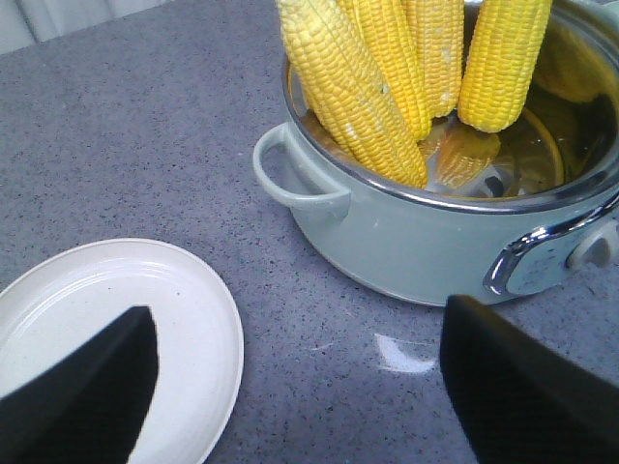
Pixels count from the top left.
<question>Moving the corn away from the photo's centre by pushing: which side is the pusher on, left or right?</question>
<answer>left</answer>
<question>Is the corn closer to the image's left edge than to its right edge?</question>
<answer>no</answer>
